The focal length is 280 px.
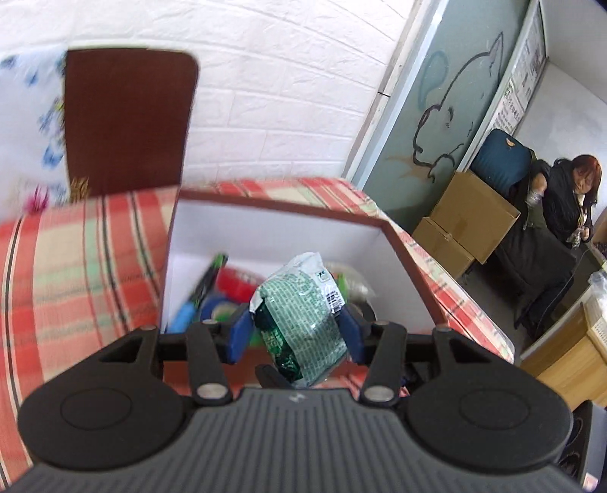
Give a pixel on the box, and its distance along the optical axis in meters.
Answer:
(404, 281), 0.334 meters

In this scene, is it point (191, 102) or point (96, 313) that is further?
point (191, 102)

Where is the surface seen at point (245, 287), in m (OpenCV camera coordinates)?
(-0.052, 0.044, 0.288)

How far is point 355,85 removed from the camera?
23.01 inches

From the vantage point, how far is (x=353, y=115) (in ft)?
2.145

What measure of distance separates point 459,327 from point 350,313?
1.280 feet

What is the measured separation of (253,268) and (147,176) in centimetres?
24.2

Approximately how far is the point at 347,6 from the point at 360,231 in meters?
0.462

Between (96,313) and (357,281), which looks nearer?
(96,313)

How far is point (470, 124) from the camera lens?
108.2 cm

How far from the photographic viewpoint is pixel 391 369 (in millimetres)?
69

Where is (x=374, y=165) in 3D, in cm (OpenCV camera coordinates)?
(24.3, -24.4, 82.3)

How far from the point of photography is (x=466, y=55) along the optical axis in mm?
699

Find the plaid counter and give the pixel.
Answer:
(76,266)

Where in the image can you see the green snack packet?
[300,319]

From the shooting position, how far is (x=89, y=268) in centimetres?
27.7

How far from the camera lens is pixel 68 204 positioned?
336mm

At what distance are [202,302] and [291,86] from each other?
43.1cm

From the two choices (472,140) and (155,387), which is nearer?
(155,387)

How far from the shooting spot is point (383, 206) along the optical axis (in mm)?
1048
